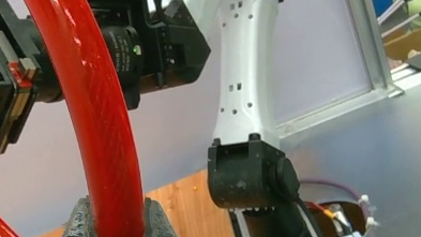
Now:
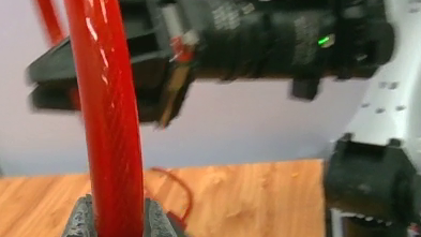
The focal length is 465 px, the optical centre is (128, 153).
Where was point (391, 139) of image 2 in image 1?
[250, 135]
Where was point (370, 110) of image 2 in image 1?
[227, 114]
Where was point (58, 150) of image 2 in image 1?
out of view
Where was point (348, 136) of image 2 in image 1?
[217, 141]
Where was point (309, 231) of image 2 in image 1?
[219, 235]
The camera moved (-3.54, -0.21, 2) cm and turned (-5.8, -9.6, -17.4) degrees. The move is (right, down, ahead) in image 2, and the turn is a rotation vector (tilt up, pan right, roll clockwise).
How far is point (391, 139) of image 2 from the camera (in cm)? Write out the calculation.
Match in image 1: (250, 135)
Lens distortion: small
Corrected for the turn = (250, 135) rotated by (5.8, 9.6, 17.4) degrees = (345, 138)
Disparity in x = 345 - 391 = -46 px
Pixels from centre = 345 - 128 = 217 px
Depth = (focal length * move right - pixels from centre * move ahead) / disparity = (465 * (-3.54) - 217 * 2) / (-46) = (-1646.1 - 434) / (-46) = -2080.1 / (-46) = 45.2 cm
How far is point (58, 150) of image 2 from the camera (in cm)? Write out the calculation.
Match in image 1: out of view, so can't triangulate
Depth by eye ≈ 99.4 cm
